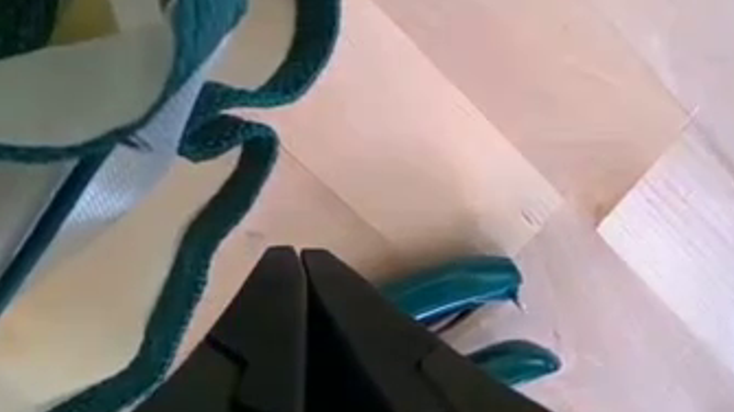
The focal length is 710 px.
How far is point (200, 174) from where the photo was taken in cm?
19.3

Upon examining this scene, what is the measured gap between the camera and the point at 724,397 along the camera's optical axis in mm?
284

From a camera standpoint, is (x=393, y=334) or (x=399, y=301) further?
(x=399, y=301)

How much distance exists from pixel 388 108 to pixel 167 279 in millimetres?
80

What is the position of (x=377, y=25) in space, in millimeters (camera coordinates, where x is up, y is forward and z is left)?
(51, 201, -3)

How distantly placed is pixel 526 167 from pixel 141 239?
0.119 m

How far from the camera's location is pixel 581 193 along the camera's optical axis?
0.787ft

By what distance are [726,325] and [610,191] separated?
73 millimetres

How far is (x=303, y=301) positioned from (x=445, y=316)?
0.146 m

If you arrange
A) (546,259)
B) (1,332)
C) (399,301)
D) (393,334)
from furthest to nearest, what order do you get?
(546,259) → (399,301) → (1,332) → (393,334)

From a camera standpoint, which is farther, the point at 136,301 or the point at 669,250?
the point at 669,250

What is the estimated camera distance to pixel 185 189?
0.632ft

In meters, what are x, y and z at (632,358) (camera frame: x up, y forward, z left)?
(-0.051, 0.265, -0.088)

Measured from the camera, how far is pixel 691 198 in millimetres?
255

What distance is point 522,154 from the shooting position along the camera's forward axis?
229 millimetres

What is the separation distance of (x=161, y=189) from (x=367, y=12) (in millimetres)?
76

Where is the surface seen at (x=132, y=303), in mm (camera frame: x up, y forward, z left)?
(-28, 196, 67)

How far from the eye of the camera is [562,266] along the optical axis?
0.245 metres

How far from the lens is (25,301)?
0.185 meters

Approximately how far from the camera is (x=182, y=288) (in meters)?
0.200

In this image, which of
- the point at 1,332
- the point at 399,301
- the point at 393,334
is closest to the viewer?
the point at 393,334

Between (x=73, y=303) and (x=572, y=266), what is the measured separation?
15.7 cm

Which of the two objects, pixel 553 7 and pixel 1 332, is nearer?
pixel 1 332
